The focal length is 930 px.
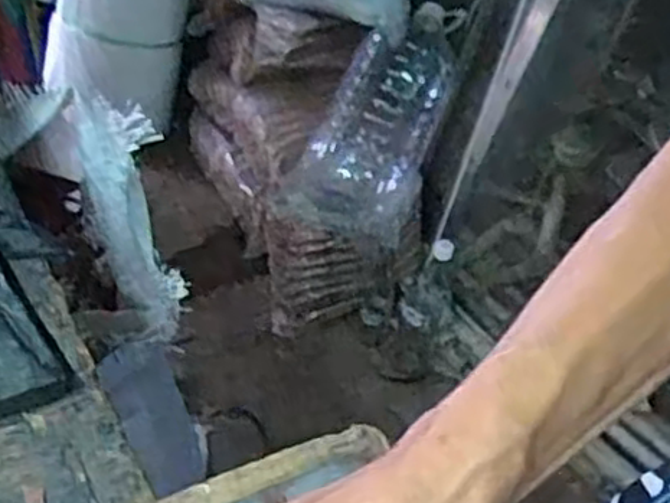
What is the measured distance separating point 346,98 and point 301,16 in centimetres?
21.3

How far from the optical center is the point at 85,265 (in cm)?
90.7

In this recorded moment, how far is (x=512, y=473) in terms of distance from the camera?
32.6 centimetres

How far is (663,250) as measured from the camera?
0.355 metres

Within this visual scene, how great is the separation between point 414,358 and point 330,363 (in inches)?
6.13

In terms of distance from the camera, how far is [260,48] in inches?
73.06

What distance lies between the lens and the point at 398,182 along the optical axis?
1.718m

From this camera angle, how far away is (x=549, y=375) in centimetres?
33.6

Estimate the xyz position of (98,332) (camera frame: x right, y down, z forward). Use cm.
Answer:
(-20.7, 7.1, 80.9)

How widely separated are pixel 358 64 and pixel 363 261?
354mm

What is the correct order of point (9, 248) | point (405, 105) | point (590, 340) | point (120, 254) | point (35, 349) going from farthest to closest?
point (405, 105) > point (120, 254) > point (9, 248) > point (35, 349) > point (590, 340)

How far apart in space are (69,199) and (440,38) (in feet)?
2.973

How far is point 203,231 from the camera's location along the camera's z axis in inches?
79.35

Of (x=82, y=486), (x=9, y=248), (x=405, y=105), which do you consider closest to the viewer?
(x=82, y=486)

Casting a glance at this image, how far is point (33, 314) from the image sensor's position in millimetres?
545

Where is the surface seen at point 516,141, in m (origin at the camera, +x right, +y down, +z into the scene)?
(0.345, -0.209, 1.804)

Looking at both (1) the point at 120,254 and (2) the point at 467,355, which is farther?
(2) the point at 467,355

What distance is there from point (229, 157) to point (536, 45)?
661 mm

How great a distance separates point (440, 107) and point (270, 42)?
1.198ft

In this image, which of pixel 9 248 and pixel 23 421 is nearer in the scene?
pixel 23 421

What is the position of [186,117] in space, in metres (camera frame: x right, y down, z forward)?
(-0.340, -0.307, 2.130)

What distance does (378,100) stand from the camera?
5.534ft

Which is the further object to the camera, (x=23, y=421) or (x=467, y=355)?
(x=467, y=355)
